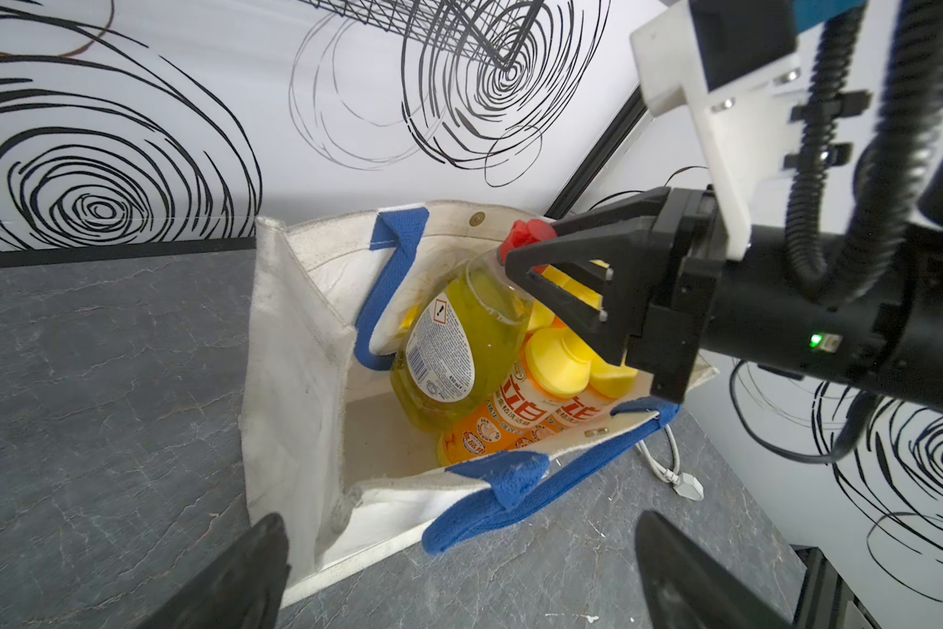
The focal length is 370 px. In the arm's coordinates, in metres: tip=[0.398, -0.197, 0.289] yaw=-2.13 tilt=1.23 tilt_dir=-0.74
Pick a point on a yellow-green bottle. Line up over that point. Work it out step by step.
Yellow-green bottle: pixel (462, 344)
Spot straight below the gripper: (301, 617)
Offset right in the image ≈ 0.054 m
Offset up in the image ≈ 0.144 m
Image right, in the arm's axes = (cos(yaw), sin(yaw)) = (cos(-2.13), sin(-2.13)) = (-0.531, -0.848)
Image up, in the arm's axes = (-sin(yaw), cos(yaw)) = (0.848, -0.531)
Move = offset right · image right + offset up · image up = 0.054 · (-0.531, -0.848) + 0.144 · (0.848, -0.531) = (0.093, -0.122) m
Goal = tip + move = (0.398, -0.197) + (0.093, -0.122) = (0.491, -0.319) m
Distance to move = √(0.093² + (-0.122)²) = 0.153 m
Lined up already (within 0.02 m)? 0.153 ≥ 0.02, so no
